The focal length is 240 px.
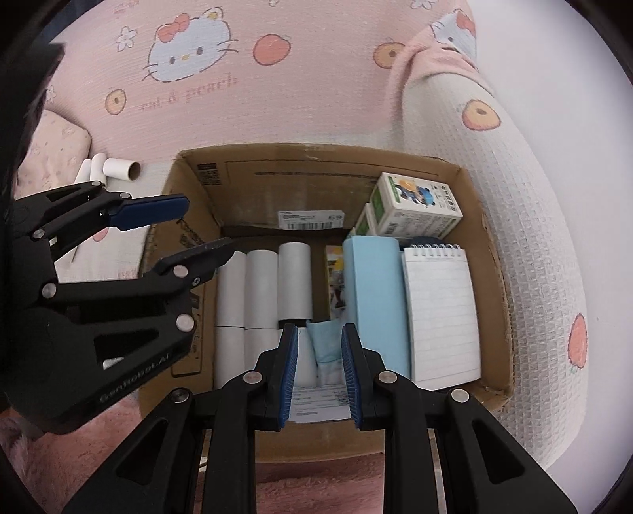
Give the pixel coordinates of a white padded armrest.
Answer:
(526, 222)

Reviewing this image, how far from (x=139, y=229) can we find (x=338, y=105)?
1.457 ft

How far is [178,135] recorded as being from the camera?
37.4 centimetres

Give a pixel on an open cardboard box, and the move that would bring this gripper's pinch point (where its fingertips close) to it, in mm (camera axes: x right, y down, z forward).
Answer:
[190, 190], offset (-132, -118, 85)

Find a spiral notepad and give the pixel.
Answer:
[439, 308]

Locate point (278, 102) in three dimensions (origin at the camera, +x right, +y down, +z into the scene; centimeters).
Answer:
(-7.9, -32.2, 38.4)

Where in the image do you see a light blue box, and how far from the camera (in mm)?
(376, 293), 231 mm

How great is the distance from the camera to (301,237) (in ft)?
1.214

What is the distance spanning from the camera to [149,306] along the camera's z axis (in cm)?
8.9

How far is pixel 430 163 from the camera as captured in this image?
223 mm

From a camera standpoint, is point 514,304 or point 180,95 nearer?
point 514,304

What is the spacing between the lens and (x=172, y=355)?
8.0 centimetres

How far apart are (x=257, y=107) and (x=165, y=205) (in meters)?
0.378

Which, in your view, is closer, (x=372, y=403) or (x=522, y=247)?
(x=372, y=403)

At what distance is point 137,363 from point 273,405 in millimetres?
51

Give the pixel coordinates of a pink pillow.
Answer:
(52, 154)

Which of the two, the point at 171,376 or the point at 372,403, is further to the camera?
the point at 171,376

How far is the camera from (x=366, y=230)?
28.4cm

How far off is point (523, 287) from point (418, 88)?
295 mm

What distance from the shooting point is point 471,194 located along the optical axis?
21.4cm

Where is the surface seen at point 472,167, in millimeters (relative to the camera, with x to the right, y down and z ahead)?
(172, -115, 215)

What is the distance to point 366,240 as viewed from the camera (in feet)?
0.815
